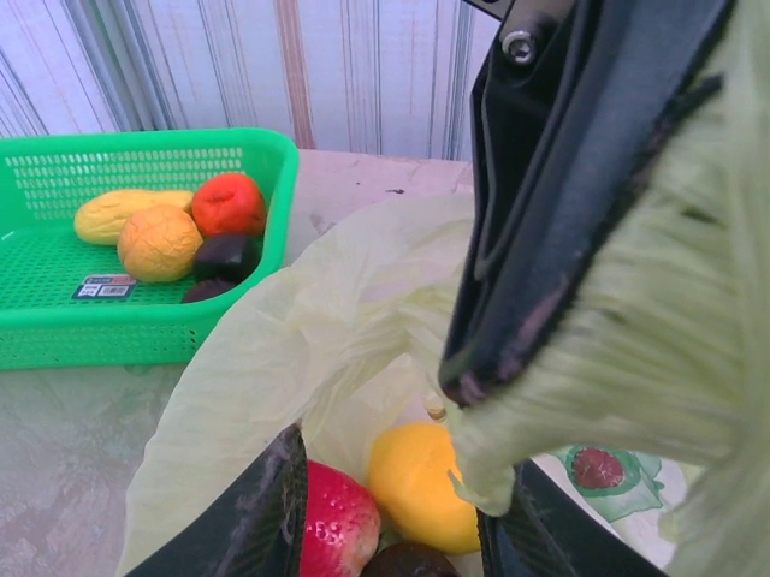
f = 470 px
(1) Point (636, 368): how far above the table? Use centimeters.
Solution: Its height is 27 centimetres.
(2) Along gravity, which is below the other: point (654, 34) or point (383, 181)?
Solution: Point (383, 181) is lower.
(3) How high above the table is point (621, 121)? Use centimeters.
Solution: It's 30 centimetres up.
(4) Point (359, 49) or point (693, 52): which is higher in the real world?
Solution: Point (693, 52) is higher.
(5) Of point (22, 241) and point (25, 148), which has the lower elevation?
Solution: It's point (22, 241).
